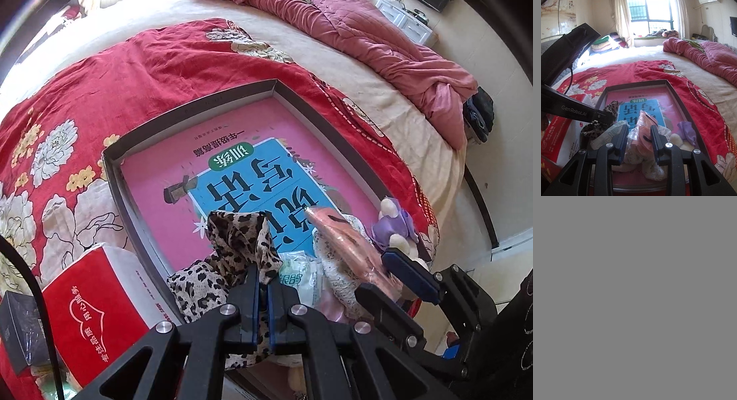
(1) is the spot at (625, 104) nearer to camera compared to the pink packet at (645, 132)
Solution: No
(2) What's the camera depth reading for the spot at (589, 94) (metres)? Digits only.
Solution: 0.348
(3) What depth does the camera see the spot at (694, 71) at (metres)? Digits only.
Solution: 0.464
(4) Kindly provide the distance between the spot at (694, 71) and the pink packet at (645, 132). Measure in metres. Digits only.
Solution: 0.514
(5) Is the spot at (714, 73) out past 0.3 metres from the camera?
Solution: Yes
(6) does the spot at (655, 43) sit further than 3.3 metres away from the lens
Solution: No
